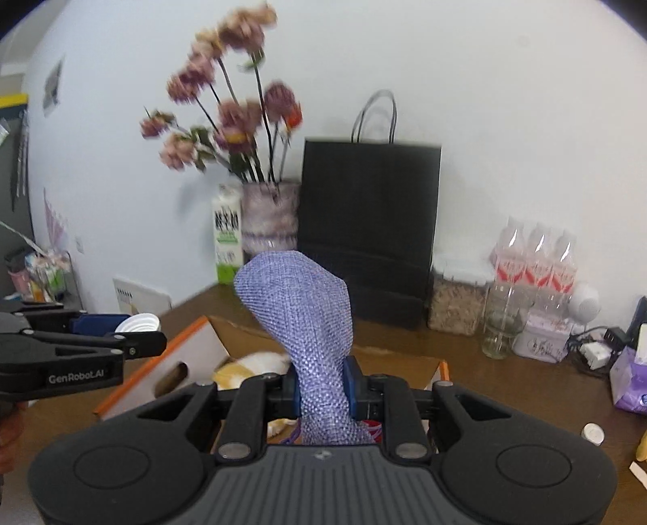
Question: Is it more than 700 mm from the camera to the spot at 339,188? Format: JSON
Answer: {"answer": false}

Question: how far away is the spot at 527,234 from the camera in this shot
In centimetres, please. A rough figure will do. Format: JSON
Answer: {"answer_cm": 47}

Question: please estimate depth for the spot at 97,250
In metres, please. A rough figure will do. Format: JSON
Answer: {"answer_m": 1.12}

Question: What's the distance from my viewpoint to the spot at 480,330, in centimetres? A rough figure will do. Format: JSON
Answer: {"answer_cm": 52}

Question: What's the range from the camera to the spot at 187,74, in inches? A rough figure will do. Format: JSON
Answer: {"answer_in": 14}

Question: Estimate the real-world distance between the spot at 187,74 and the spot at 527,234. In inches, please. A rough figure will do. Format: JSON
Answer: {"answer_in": 26}

